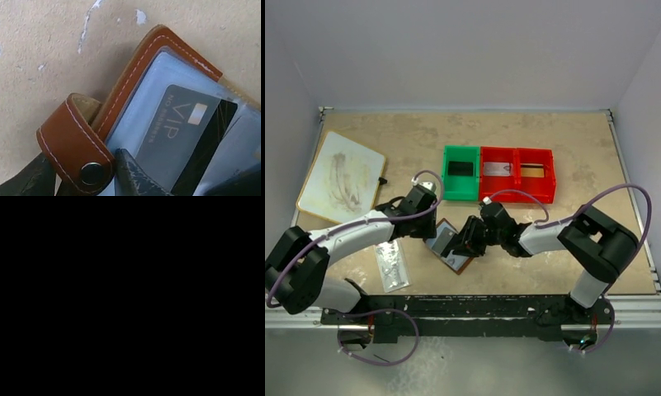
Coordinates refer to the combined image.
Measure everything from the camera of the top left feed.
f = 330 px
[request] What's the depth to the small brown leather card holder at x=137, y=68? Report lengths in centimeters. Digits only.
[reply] 14
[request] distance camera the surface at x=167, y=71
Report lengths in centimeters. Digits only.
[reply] 15
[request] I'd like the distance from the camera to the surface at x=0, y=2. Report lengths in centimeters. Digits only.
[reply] 14
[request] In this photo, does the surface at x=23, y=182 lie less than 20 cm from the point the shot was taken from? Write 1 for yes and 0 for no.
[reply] 1
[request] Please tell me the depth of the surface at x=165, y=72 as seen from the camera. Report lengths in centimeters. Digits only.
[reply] 15
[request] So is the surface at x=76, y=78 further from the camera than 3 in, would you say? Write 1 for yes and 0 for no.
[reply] 1
